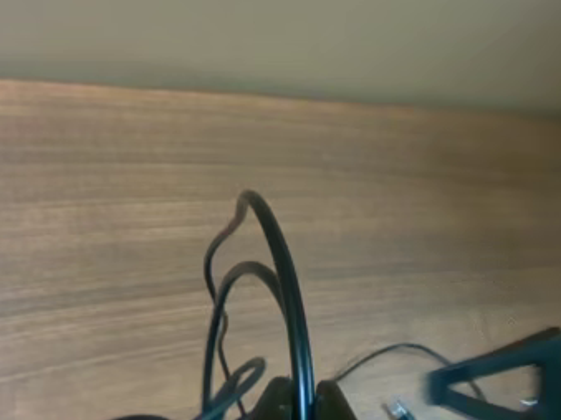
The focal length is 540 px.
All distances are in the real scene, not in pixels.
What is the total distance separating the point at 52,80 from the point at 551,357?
0.49m

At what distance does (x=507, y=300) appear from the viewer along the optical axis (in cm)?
59.1

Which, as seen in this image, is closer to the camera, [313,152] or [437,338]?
[437,338]

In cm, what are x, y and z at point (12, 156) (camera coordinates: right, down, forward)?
(-23.0, -4.6, 47.3)

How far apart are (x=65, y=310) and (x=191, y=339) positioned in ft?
0.33

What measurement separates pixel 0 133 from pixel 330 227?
317mm

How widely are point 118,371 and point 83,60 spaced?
0.30m

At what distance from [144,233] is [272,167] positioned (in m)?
0.16

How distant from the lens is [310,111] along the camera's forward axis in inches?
25.07

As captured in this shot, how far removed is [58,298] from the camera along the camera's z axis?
42.2 centimetres

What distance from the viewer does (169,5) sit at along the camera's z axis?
1.652 feet

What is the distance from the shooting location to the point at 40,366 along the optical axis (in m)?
0.39

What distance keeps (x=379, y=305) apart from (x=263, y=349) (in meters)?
0.13

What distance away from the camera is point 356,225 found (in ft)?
1.87

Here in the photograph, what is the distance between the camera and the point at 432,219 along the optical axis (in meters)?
0.62

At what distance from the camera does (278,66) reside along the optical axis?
60.8 cm

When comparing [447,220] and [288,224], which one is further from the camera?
[447,220]

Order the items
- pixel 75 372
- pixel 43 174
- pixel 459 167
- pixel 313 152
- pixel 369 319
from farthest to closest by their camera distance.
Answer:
pixel 459 167 → pixel 313 152 → pixel 369 319 → pixel 43 174 → pixel 75 372

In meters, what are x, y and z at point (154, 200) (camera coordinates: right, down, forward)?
(-0.115, -0.008, 0.499)

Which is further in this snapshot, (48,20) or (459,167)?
(459,167)

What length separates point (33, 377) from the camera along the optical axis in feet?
1.27

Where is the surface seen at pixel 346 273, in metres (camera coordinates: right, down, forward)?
(0.066, 0.063, 0.532)

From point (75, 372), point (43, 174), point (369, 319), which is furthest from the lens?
point (369, 319)
